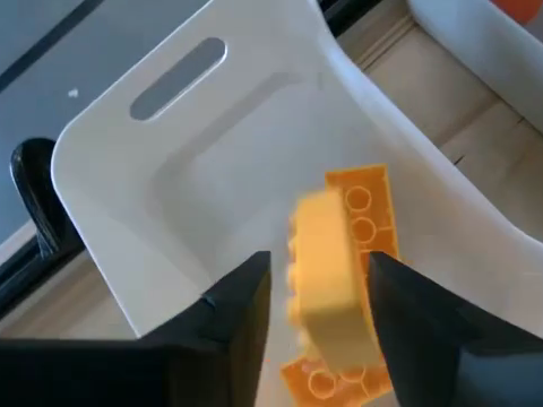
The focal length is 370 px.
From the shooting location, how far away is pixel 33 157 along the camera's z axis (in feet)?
0.768

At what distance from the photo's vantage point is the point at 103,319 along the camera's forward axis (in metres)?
0.237

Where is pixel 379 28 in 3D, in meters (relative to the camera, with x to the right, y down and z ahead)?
(0.067, -0.109, 0.224)

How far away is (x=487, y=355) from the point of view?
2.11 inches

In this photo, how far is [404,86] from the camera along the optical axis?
21.3 centimetres

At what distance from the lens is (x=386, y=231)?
0.176 m

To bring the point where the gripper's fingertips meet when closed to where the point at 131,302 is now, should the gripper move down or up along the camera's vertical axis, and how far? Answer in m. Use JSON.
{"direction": "down", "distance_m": 0.019}

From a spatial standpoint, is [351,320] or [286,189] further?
[286,189]

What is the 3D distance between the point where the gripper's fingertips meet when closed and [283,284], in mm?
102

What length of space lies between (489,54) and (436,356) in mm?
166

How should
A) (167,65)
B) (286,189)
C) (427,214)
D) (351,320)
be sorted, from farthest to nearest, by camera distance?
(286,189)
(427,214)
(167,65)
(351,320)

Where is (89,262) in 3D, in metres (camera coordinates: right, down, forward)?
(-0.119, 0.039, 0.246)

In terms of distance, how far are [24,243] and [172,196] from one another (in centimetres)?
9.8

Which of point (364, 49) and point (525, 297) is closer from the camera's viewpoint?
point (525, 297)

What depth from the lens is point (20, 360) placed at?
0.036 meters

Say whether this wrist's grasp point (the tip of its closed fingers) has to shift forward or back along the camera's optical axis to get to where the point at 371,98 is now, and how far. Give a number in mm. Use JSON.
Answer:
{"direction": "forward", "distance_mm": 54}

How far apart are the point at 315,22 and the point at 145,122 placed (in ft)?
0.315

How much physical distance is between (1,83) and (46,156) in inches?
66.13

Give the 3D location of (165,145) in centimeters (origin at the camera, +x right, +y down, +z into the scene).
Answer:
(-6.1, -3.4, 21.5)

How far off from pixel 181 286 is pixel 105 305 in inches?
2.44

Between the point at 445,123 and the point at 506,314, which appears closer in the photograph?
the point at 506,314

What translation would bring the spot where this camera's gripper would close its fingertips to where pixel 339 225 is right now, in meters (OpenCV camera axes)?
(0.007, -0.013, 0.012)

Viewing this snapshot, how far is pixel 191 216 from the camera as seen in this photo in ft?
0.757

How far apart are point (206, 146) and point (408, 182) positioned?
12.5 centimetres

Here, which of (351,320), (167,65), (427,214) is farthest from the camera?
(427,214)

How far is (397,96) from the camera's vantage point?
213 millimetres

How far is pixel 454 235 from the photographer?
188 mm
